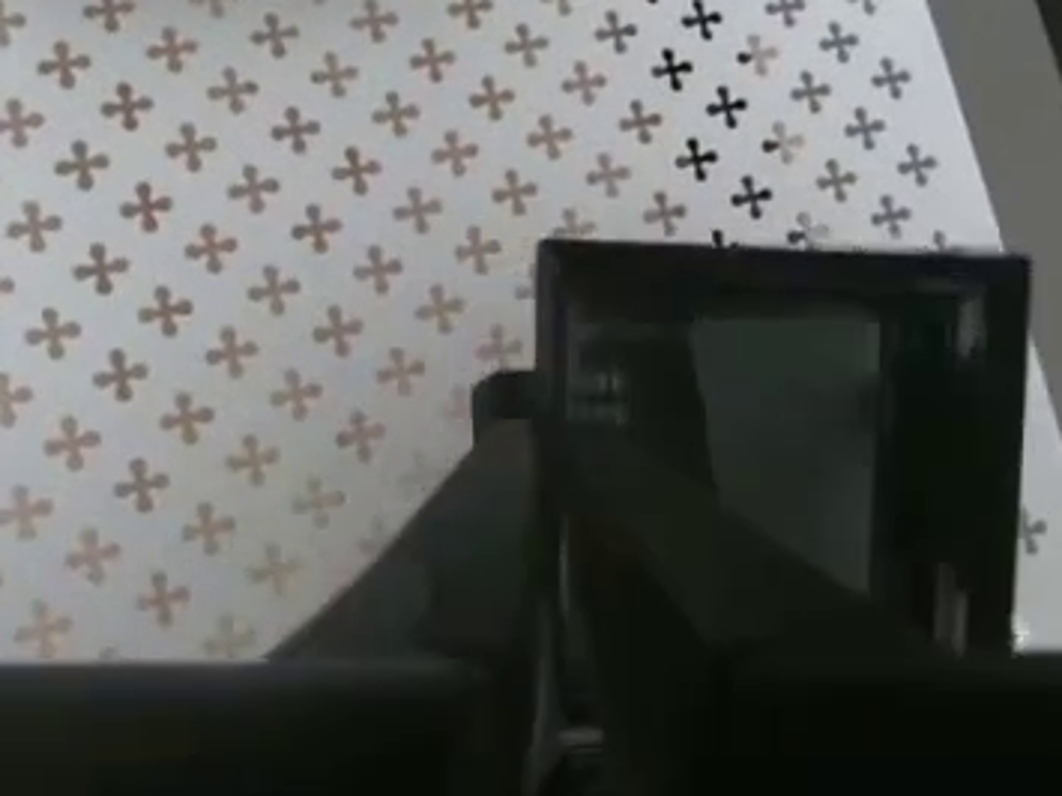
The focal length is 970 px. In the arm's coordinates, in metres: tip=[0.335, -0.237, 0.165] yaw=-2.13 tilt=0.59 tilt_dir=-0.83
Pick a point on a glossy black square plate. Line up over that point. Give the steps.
Glossy black square plate: pixel (788, 453)
Spot straight below the gripper: (489, 471)
Error right in the picture ≈ 0.028 m
Error up in the picture ≈ 0.001 m
Picture right, in the arm's axes = (cos(yaw), sin(yaw)) = (cos(-2.13), sin(-2.13)) = (-0.531, -0.848)
Picture up, in the arm's axes = (-sin(yaw), cos(yaw)) = (0.848, -0.531)
Move = error right × picture right + error up × picture up = 0.028 × (-0.531, -0.848) + 0.001 × (0.848, -0.531) = (-0.014, -0.024) m
Goal = tip + move = (0.335, -0.237) + (-0.014, -0.024) = (0.321, -0.261) m
Distance to move = √((-0.014)² + (-0.024)²) = 0.028 m
Lined up before the move (within 0.02 m)? 0.028 ≥ 0.02, so no
